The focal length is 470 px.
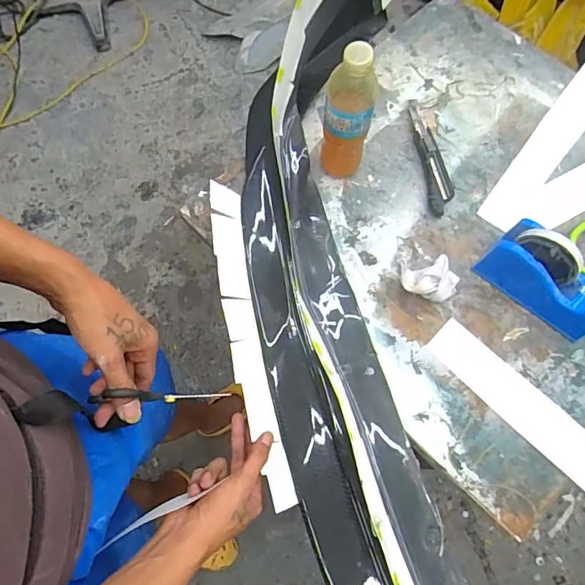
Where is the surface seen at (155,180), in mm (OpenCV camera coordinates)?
(-471, -385, 1601)

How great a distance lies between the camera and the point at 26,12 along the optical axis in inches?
72.91

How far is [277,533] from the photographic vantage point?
1212 mm

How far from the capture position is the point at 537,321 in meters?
0.625

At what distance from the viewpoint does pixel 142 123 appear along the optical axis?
1693 millimetres

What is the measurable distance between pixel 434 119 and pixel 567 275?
32.2 cm

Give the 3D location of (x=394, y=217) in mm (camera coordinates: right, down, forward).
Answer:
(149, -110, 680)

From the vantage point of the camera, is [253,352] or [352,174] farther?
[352,174]

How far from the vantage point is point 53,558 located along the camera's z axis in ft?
1.089

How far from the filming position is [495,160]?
0.710 metres

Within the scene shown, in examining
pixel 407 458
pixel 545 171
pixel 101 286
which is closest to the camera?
pixel 101 286

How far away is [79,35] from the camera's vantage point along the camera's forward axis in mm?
1824

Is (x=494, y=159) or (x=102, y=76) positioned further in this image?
(x=102, y=76)

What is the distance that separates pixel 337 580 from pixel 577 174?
648mm

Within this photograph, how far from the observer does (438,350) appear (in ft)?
2.006

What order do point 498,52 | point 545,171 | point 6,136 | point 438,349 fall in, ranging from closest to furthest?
point 438,349
point 545,171
point 498,52
point 6,136

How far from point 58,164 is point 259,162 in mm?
1232

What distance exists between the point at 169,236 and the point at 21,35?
1.085 meters

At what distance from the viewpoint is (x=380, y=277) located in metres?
0.650

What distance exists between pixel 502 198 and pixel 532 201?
4.4cm

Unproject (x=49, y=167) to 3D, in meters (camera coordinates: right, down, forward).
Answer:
(-0.841, -0.432, 1.611)

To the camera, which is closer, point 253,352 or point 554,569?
point 253,352

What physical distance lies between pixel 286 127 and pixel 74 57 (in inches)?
60.86
